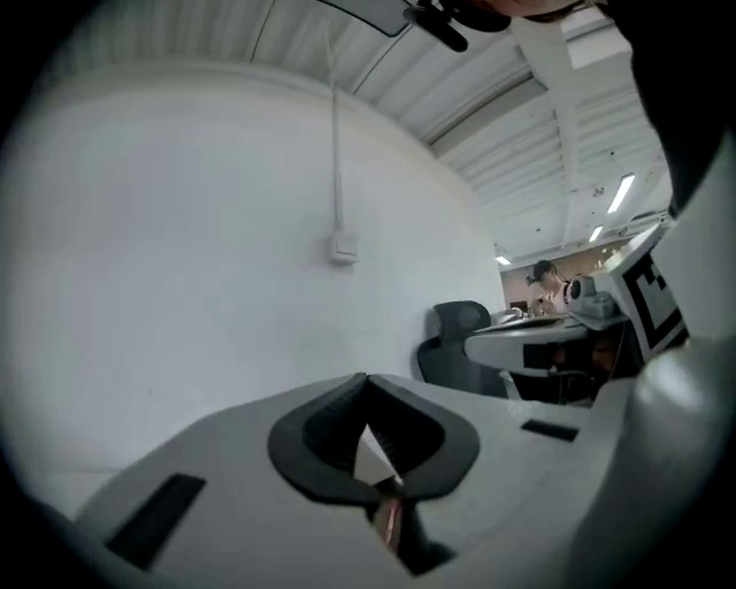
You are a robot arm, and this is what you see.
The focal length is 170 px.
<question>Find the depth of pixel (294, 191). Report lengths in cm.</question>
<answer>47.3 centimeters from the camera.</answer>
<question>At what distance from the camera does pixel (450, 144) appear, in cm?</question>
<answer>Depth: 124.3 centimeters.</answer>
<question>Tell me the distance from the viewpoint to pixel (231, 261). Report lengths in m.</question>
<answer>0.344 meters or so.</answer>
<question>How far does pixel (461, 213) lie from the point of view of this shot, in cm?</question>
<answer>Estimated at 137.7 centimeters.</answer>
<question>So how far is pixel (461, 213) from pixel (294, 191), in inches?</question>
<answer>The distance is about 57.3 inches.</answer>
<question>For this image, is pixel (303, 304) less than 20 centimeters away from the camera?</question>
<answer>Nope.</answer>
